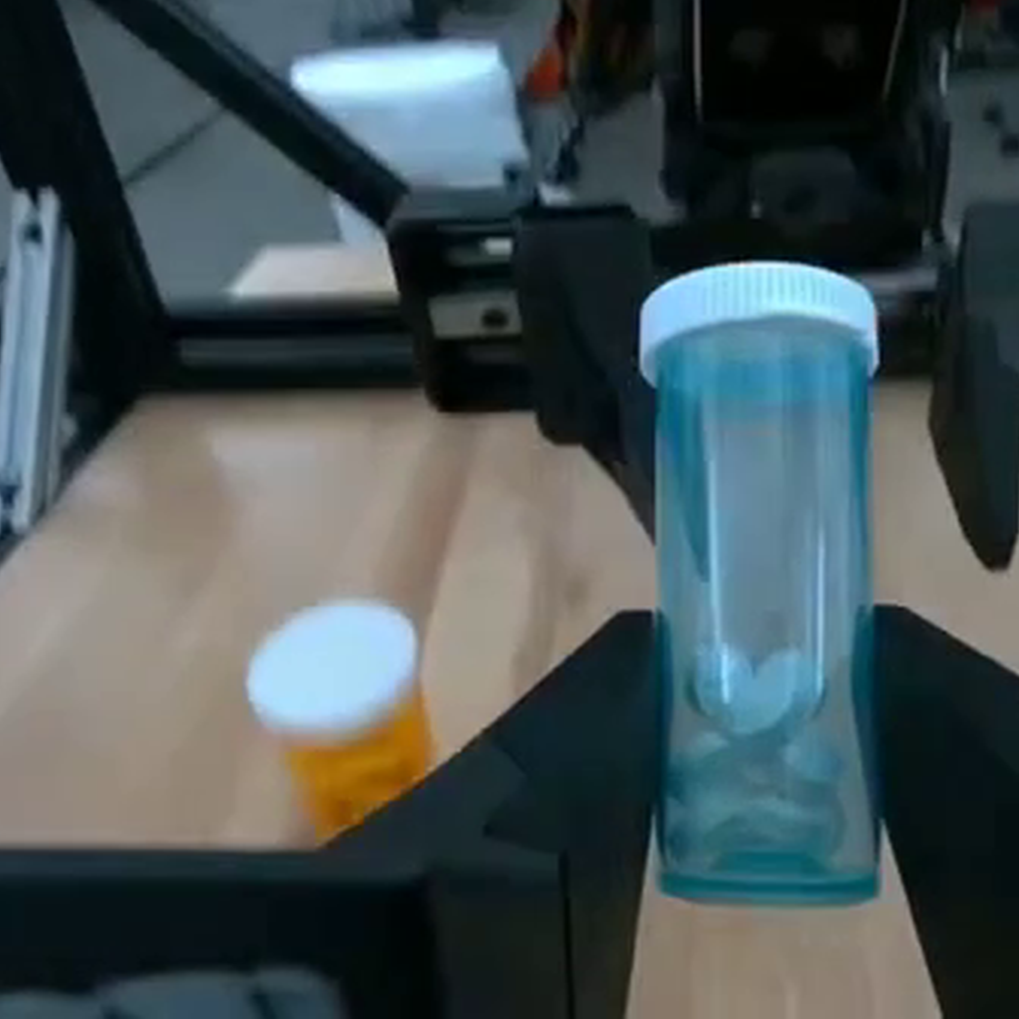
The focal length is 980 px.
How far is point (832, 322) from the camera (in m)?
0.10
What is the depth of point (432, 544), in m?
0.40
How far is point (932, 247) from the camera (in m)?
0.23
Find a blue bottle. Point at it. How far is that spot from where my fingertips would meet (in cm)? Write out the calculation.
Where the fingertips would meet: pixel (753, 645), depth ~ 10.9 cm
Blue bottle: pixel (759, 332), depth ~ 9.9 cm
Ahead = object depth - fingertip depth = 9.9 - 10.9 = -1.0 cm
Right of the fingertips ~ 0.0 cm
Down from the fingertips ~ -3.3 cm
Straight-line distance = sqrt(ahead**2 + right**2 + down**2) = sqrt((-1.0)**2 + 0.0**2 + (-3.3)**2) = 3.4 cm
